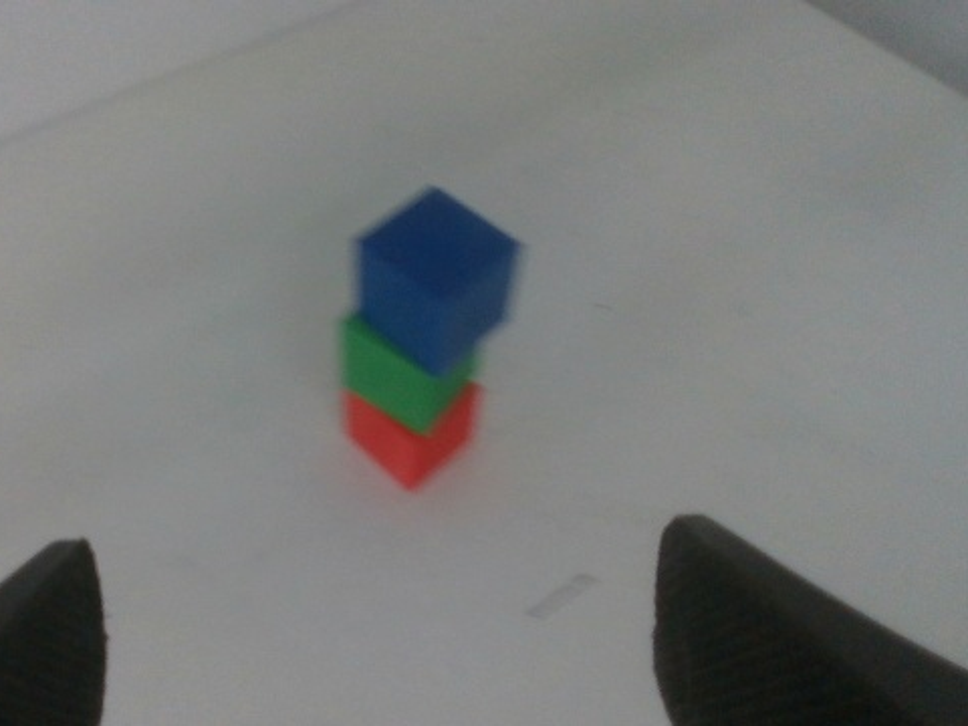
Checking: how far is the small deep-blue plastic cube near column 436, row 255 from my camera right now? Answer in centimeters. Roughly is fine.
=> roughly 38 cm
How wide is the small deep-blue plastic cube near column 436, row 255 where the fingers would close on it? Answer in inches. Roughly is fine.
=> roughly 3 in
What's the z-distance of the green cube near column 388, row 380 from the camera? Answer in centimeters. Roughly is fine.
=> roughly 43 cm
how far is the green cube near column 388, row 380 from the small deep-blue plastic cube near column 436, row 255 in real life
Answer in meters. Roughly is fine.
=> roughly 0.08 m
